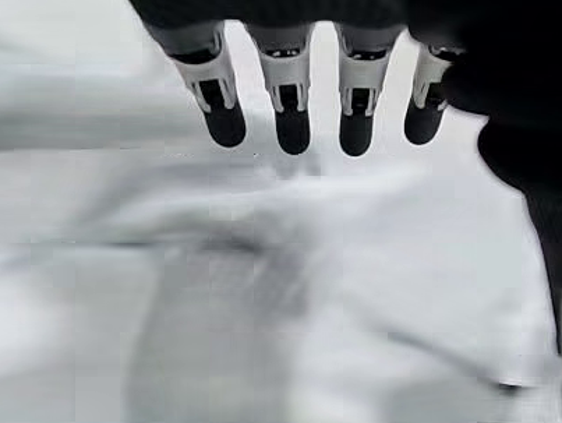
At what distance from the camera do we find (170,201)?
0.678 ft

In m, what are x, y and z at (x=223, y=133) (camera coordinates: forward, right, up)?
(0.176, -0.021, 0.030)

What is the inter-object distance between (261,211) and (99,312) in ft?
0.27

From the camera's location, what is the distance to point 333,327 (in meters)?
0.24

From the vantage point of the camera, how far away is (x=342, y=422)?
0.24 metres

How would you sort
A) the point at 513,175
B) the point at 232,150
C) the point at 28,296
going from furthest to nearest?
the point at 232,150 → the point at 28,296 → the point at 513,175

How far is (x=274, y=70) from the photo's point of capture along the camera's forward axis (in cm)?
15.9

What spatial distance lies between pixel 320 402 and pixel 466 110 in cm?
20.7

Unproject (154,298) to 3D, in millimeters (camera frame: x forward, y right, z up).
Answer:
(199, -54, -38)

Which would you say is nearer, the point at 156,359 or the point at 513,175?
the point at 513,175

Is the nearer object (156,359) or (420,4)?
(420,4)

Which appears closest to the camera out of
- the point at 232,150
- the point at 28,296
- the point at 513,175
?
the point at 513,175

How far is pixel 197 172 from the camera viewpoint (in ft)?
0.70

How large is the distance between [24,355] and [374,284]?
17.0cm

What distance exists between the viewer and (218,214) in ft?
0.70

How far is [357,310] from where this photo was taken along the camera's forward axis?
24.6 centimetres

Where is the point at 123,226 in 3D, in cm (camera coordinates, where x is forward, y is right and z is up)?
(19.9, -6.5, -0.7)

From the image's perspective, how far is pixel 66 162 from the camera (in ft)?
0.64

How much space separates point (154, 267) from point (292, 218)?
7.0cm

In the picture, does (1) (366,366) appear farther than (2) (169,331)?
Yes

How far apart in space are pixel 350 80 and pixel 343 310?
0.14m

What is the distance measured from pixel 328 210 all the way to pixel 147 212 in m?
0.09

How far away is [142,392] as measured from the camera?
193mm
